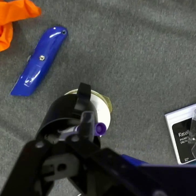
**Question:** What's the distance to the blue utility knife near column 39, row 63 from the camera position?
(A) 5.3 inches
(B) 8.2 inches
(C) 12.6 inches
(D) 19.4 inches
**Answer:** C

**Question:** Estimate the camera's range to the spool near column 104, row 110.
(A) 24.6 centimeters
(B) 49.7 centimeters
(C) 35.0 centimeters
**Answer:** C

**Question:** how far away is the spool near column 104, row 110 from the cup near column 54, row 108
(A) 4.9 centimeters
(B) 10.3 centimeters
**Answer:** B

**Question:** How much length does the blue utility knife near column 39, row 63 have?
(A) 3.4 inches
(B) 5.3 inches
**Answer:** B

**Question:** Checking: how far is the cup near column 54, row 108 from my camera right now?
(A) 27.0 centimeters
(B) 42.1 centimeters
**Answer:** A

